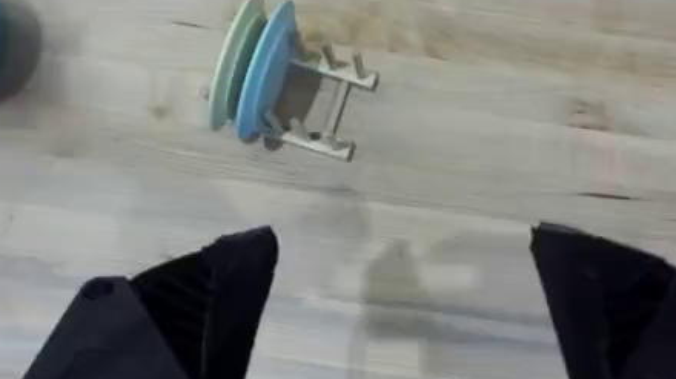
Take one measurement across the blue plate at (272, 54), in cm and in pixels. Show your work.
True size ≈ 10.7 cm
Edges: (245, 138), (290, 2)
Size in the image = √((290 − 245)² + (138 − 2)²) = 143 px
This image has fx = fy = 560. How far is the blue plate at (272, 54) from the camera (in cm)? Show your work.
Depth = focal length × true size ÷ size in the image = 560 × 10.7 ÷ 143 = 41.9 cm
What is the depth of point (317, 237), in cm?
49.2
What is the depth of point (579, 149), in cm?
50.2
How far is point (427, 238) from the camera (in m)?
0.493
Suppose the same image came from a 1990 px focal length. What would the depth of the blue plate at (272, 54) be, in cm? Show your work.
Depth = focal length × true size ÷ size in the image = 1990 × 10.7 ÷ 143 = 148.9 cm
